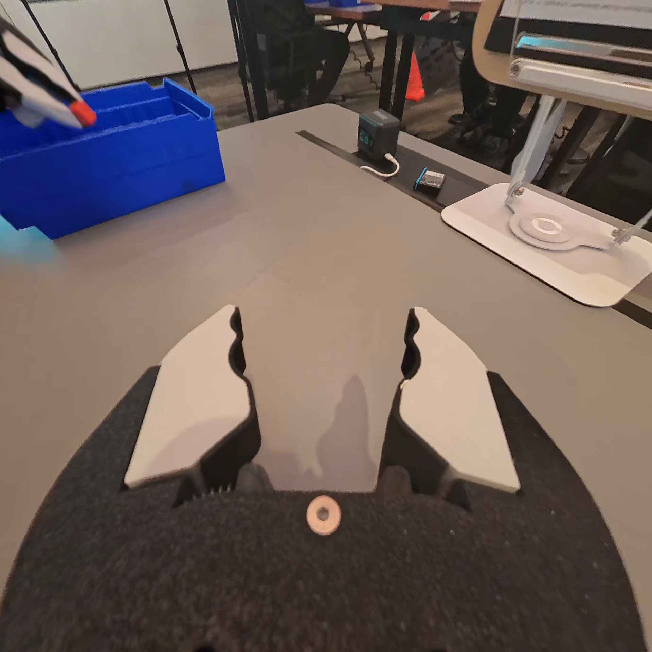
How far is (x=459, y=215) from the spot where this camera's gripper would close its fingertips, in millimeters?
343

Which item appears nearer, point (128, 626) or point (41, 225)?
point (128, 626)

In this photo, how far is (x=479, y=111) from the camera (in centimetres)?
200.3

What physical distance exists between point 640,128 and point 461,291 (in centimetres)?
98.2

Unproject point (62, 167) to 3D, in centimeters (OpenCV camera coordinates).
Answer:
(-32.0, -19.2, 33.2)

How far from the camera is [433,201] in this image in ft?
1.366

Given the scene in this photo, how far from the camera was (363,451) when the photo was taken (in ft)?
0.692

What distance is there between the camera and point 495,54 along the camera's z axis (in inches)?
11.24

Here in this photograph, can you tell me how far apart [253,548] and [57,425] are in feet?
0.931

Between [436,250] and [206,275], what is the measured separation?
28.9 cm

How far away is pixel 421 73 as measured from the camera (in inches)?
85.52

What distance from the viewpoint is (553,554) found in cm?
4.8

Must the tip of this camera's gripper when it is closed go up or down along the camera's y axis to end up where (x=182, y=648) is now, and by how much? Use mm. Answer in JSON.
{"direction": "down", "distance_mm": 52}

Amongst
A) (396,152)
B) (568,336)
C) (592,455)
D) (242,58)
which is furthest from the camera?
(242,58)

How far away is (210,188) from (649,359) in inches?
23.28

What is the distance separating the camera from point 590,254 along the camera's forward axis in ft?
1.089

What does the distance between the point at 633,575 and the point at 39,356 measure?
0.494 metres

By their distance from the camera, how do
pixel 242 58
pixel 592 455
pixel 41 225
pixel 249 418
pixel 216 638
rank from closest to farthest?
pixel 216 638, pixel 249 418, pixel 592 455, pixel 41 225, pixel 242 58

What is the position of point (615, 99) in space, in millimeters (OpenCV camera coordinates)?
(242, -189, 229)

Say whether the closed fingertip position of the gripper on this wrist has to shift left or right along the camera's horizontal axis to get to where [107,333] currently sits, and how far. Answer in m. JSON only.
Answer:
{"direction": "left", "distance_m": 0.226}

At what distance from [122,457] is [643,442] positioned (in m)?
0.329

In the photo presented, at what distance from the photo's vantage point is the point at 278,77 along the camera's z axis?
6.621 feet

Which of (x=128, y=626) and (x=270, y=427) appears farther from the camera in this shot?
(x=270, y=427)

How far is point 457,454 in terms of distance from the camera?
0.063 metres

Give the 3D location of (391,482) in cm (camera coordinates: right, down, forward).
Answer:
(1.4, 3.3, 5.7)

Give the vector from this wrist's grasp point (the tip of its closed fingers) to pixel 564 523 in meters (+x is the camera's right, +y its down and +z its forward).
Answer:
(0.045, 0.047, -0.091)
